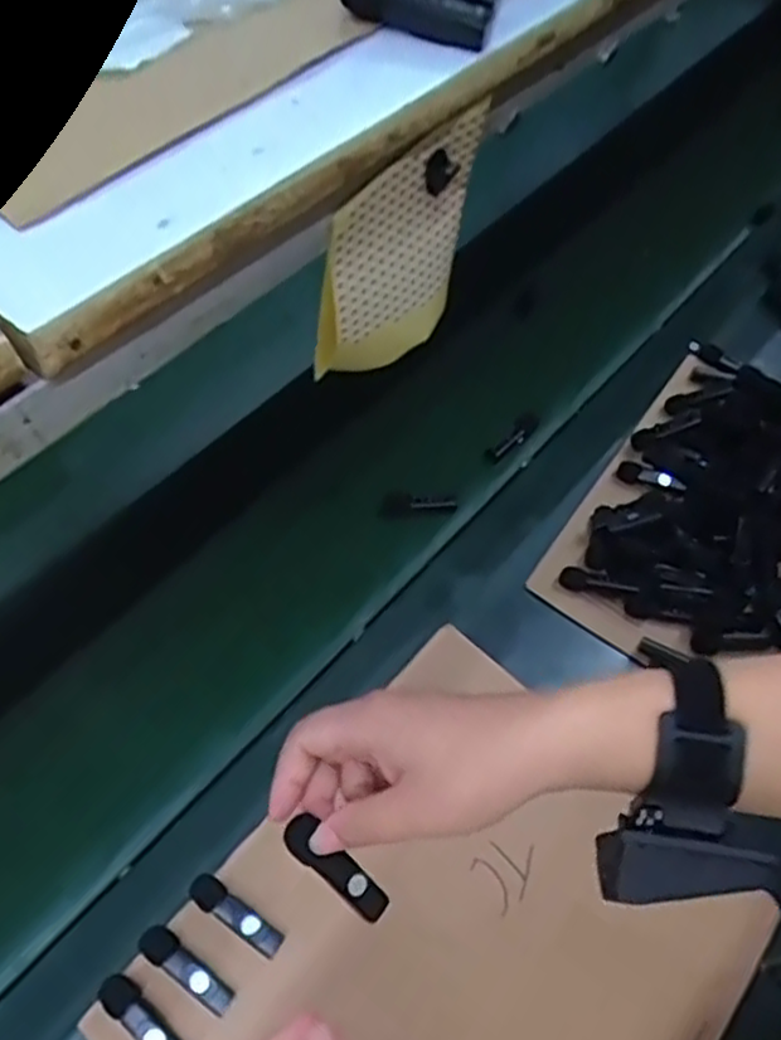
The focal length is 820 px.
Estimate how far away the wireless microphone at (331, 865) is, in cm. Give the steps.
Edges: (289, 821), (382, 914)
True size parallel to the image plane ≈ 6.3 cm
Size in pixels = √((382 − 289)² + (914 − 821)²) = 132 px
Distance from the camera = focal length × true size / size in pixels = 820 × 6.3 / 132 = 39.1 cm
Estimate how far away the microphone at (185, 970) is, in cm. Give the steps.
Edges: (145, 932), (228, 1007)
True size parallel to the image plane ≈ 6.8 cm
Size in pixels = √((228 − 145)² + (1007 − 932)²) = 112 px
Distance from the camera = focal length × true size / size in pixels = 820 × 6.8 / 112 = 49.8 cm
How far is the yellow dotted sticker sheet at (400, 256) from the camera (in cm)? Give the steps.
Edges: (487, 99), (316, 379)
True size parallel to the image plane ≈ 15.4 cm
Size in pixels = √((487 − 316)² + (379 − 99)²) = 328 px
Distance from the camera = focal length × true size / size in pixels = 820 × 15.4 / 328 = 38.5 cm
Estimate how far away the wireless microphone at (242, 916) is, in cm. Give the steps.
Edges: (194, 880), (277, 951)
True size parallel to the image plane ≈ 6.8 cm
Size in pixels = √((277 − 194)² + (951 − 880)²) = 109 px
Distance from the camera = focal length × true size / size in pixels = 820 × 6.8 / 109 = 51.2 cm
